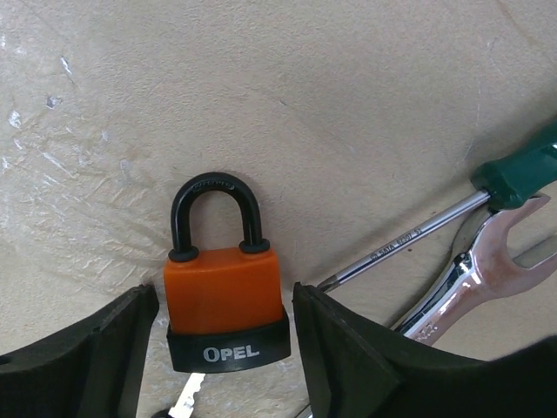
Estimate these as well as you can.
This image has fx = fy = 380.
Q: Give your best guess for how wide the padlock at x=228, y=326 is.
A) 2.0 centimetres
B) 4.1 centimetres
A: B) 4.1 centimetres
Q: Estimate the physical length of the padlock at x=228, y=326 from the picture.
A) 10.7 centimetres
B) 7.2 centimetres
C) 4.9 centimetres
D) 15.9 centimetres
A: B) 7.2 centimetres
